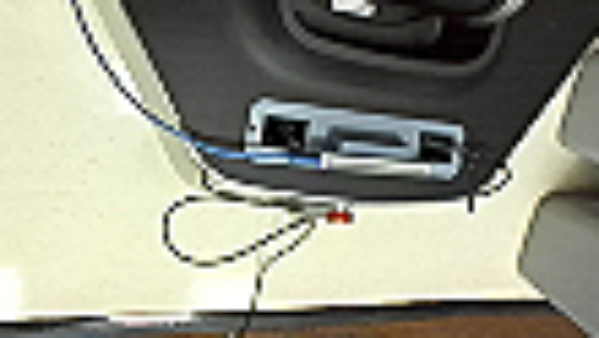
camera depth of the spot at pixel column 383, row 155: 44 centimetres
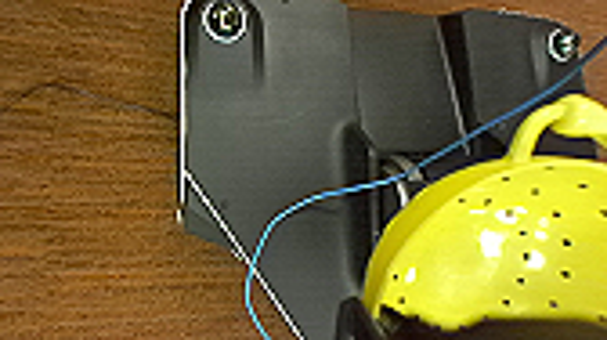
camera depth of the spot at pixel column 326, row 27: 46 centimetres
